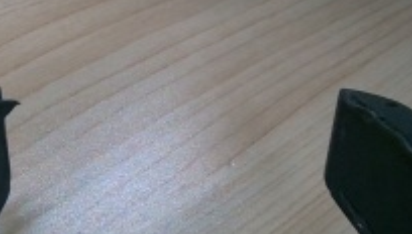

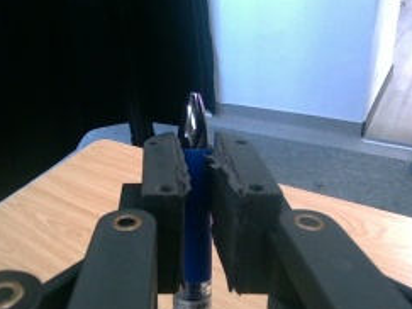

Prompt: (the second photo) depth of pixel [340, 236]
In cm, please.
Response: Approx. 7.0 cm

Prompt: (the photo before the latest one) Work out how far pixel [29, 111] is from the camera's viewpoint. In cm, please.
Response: Approx. 12.9 cm

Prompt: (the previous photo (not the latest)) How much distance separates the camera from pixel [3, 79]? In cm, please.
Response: Approx. 13.3 cm

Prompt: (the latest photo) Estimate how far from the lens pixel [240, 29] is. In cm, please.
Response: Approx. 179.9 cm

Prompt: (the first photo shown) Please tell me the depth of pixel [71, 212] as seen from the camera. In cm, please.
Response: Approx. 11.6 cm

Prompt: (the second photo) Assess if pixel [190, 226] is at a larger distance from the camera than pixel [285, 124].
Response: No

